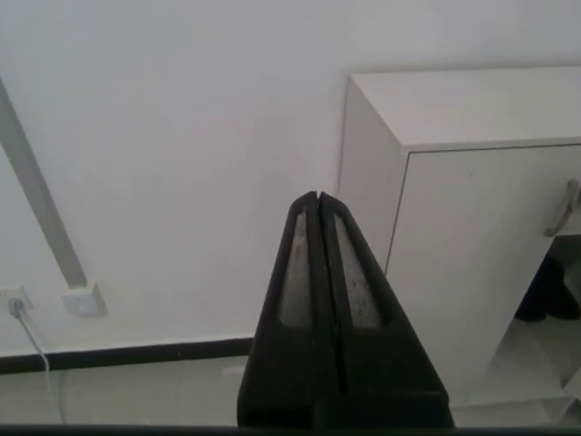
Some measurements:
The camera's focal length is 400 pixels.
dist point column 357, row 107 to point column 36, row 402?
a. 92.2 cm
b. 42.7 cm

a

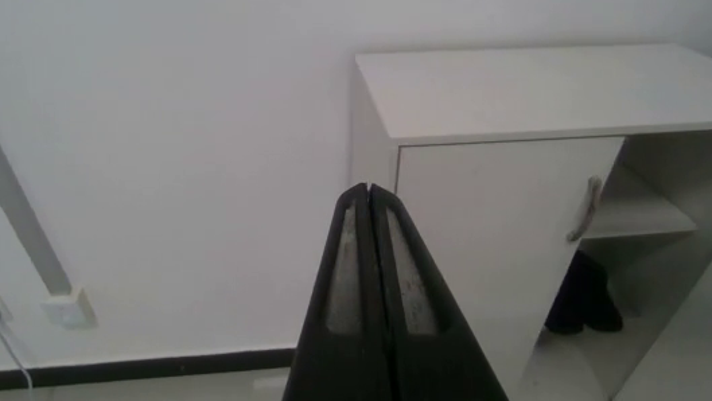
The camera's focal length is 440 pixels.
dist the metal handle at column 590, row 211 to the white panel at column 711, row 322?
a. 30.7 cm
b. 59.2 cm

a

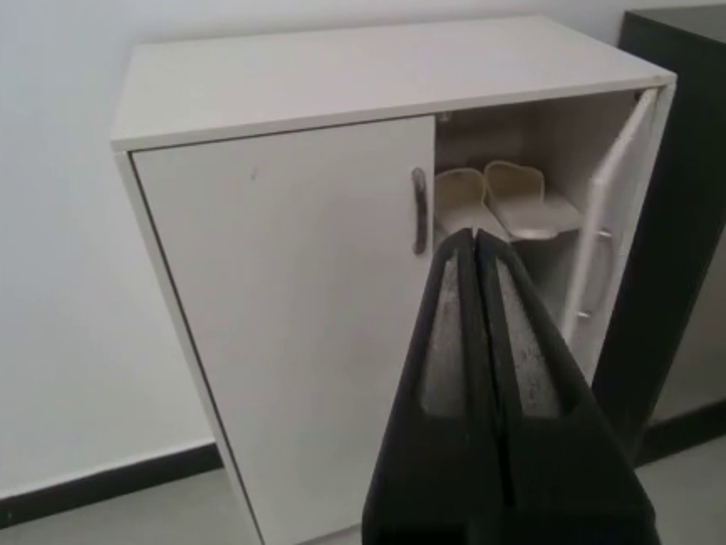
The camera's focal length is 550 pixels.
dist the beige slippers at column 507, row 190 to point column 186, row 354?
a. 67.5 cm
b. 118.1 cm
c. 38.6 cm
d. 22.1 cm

c

